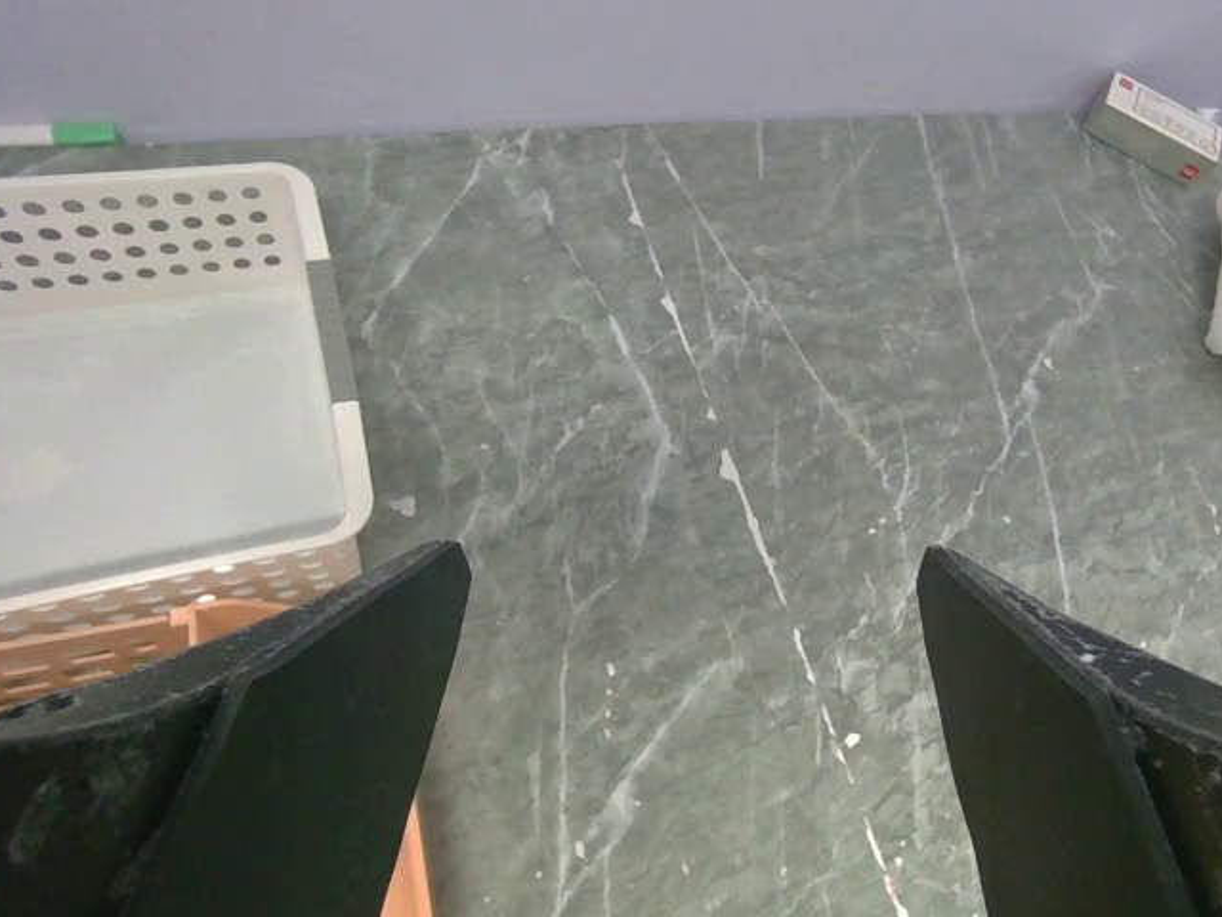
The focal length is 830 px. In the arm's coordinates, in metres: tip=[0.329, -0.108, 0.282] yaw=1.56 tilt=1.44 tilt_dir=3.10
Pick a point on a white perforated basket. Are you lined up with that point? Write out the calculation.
White perforated basket: at (126, 291)
Going straight down, the gripper lands at: (569, 801)
Gap right in the picture ≈ -0.258 m
Gap up in the picture ≈ 0.233 m
Picture right, in the arm's axes = (cos(yaw), sin(yaw)) = (cos(1.56), sin(1.56)) = (0.011, 1.000)
Picture up, in the arm's axes = (-sin(yaw), cos(yaw)) = (-1.000, 0.011)
Move = gap right × picture right + gap up × picture up = -0.258 × (0.011, 1.000) + 0.233 × (-1.000, 0.011) = (-0.236, -0.255) m
New position = tip + move = (0.329, -0.108) + (-0.236, -0.255) = (0.093, -0.363) m
Distance to move = √((-0.236)² + (-0.255)²) = 0.347 m
Lined up (within 0.02 m)? 0.347 ≥ 0.02, so no
